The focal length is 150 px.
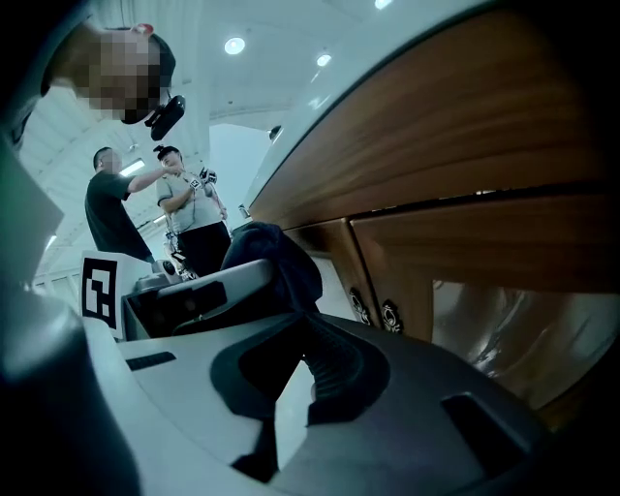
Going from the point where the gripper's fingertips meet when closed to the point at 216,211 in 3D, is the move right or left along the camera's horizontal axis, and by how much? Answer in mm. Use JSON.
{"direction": "left", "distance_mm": 796}

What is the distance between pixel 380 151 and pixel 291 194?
106 millimetres

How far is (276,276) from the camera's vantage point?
0.134 meters

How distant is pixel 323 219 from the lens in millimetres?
135

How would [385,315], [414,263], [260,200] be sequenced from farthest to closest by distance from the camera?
[260,200] > [385,315] > [414,263]

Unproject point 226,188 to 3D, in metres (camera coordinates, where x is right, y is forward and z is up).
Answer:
(-1.776, 2.824, 1.182)

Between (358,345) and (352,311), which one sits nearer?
(358,345)

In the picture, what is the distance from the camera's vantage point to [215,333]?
0.065 meters

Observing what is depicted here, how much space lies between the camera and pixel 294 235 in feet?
0.670

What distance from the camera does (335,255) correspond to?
5.87 inches

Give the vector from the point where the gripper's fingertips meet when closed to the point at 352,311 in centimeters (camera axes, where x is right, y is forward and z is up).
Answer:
(6.8, 8.4, -4.3)

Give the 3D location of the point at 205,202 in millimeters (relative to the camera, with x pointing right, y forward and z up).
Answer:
(-862, 1065, 337)

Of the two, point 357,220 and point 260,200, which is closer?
point 357,220

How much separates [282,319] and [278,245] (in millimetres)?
67

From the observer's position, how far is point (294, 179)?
0.136 m

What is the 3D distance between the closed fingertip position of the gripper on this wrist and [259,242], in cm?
7.4

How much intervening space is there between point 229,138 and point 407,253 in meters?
4.226

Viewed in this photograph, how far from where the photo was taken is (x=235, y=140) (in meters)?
2.930

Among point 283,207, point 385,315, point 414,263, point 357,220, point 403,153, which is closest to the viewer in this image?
point 403,153

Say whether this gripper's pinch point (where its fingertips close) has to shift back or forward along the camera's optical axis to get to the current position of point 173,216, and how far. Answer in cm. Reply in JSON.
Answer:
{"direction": "forward", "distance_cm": 78.9}

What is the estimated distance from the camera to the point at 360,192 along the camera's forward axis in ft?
0.291

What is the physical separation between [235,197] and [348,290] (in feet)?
11.187

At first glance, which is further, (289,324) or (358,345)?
(289,324)

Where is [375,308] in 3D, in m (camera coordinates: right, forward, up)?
(0.069, 0.136, -0.068)

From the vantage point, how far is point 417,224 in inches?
2.74

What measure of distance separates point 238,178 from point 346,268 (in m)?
3.599
